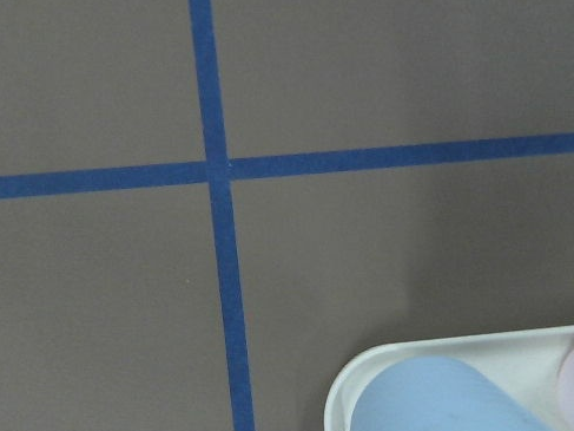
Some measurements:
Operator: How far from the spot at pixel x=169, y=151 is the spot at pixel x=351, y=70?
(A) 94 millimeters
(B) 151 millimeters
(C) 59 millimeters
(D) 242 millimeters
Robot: A
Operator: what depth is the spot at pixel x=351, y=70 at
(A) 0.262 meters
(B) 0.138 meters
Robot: A
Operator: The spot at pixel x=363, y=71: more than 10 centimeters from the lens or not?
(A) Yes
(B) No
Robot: A
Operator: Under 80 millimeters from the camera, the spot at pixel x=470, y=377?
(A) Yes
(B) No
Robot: B
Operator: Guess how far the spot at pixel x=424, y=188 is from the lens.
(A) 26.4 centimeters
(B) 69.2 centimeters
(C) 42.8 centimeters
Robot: A
